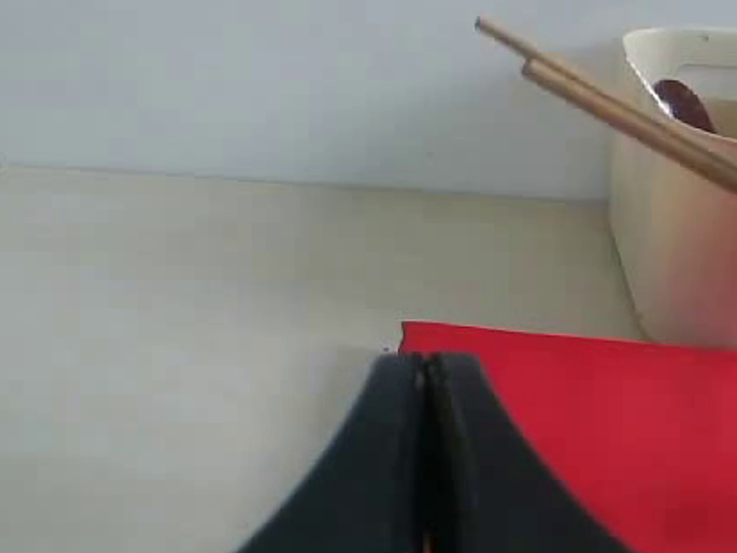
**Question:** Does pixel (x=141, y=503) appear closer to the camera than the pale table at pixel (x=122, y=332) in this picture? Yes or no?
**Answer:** Yes.

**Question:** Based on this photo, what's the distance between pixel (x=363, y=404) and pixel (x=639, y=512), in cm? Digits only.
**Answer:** 31.6

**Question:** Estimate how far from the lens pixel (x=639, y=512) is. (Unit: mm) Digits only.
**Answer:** 382

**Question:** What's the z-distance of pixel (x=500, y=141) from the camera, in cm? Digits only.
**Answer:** 66.7

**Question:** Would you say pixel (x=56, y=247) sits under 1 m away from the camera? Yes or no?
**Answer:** Yes.

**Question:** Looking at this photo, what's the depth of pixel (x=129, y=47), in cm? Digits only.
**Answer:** 65.0

